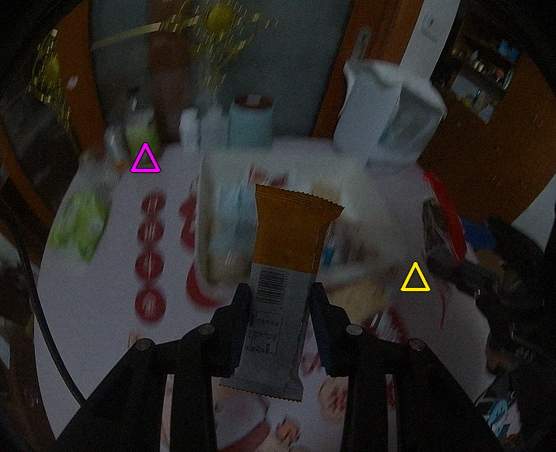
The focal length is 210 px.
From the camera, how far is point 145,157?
About 40 cm
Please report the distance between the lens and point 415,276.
About 39 cm
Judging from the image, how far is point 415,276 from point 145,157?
About 66 cm
